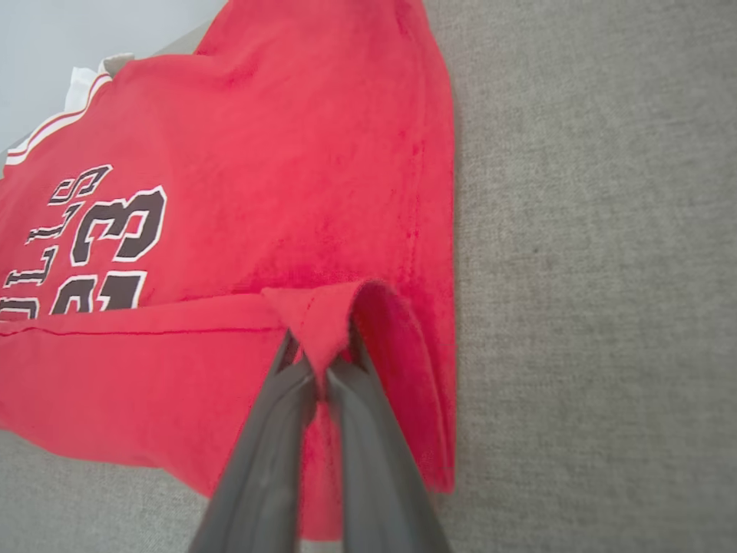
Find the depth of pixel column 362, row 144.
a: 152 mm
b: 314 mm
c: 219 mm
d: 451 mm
a
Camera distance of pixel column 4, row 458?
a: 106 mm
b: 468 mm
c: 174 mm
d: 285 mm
c
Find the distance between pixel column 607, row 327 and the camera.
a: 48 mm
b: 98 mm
b
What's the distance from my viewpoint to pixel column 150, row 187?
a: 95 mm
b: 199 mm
b
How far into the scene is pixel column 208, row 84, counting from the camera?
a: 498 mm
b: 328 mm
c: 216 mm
c
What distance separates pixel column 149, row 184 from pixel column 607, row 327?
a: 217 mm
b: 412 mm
a
